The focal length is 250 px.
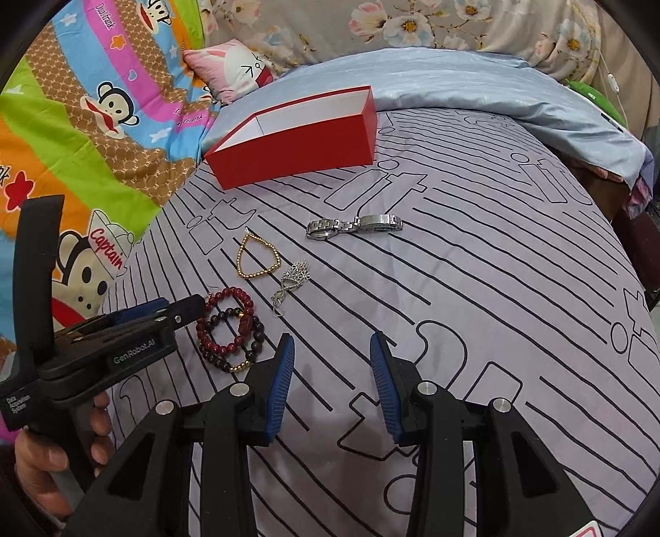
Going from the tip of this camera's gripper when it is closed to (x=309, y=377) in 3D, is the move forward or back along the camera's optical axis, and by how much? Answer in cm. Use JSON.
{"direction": "forward", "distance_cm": 2.3}

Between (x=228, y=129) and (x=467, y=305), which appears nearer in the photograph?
(x=467, y=305)

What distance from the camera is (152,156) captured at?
0.44 m

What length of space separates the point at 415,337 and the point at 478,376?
0.157 feet

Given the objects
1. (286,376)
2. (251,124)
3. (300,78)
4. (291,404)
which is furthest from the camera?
(300,78)

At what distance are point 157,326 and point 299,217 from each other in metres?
0.17

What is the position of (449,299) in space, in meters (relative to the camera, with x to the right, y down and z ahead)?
(0.079, 0.014, 0.159)

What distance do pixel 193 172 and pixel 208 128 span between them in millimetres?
195

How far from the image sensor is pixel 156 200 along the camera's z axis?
1.474 ft

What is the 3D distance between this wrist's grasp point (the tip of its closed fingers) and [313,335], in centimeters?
4.4

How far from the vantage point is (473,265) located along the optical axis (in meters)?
0.17

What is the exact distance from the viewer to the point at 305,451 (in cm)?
12.2

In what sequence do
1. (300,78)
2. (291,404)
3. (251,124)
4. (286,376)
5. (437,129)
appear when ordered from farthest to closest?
(300,78)
(251,124)
(437,129)
(291,404)
(286,376)

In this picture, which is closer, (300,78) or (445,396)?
(445,396)

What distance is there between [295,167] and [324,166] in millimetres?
39

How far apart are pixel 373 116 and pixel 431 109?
14.7 centimetres

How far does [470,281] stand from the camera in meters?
0.16

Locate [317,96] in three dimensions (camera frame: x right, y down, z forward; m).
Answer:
(-0.025, -0.316, 0.366)

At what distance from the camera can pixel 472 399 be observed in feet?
0.38

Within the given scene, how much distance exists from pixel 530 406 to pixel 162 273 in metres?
0.37

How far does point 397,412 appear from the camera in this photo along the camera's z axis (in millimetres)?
71

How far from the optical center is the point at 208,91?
694 mm

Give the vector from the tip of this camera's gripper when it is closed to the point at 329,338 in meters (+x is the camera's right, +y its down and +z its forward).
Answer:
(-0.002, 0.003, 0.038)

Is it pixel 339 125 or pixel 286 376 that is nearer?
pixel 286 376

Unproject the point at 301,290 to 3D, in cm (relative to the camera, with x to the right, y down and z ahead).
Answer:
(-2.3, 0.9, 19.8)

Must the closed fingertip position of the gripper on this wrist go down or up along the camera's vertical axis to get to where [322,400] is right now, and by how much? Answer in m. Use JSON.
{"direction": "down", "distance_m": 0.036}

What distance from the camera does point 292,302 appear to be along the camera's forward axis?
19.3 cm
